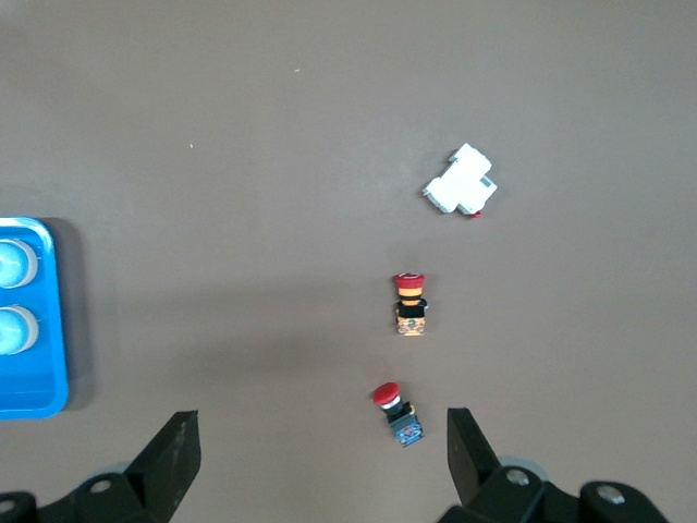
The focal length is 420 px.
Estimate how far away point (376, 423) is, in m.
0.579
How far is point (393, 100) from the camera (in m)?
0.536
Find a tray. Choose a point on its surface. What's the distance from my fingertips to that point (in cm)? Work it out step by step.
Where the fingertips would meet: at (323, 416), depth ~ 16.4 cm
Tray: at (33, 392), depth ~ 56.8 cm
Forward = object depth - fingertip depth = 56.8 - 16.4 = 40.4 cm
Right of the fingertips ~ -42.2 cm
Down from the fingertips ~ 11.7 cm
Total distance = sqrt(forward**2 + right**2 + down**2) = sqrt(40.4**2 + (-42.2)**2 + 11.7**2) = 59.6 cm
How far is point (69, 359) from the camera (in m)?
0.572
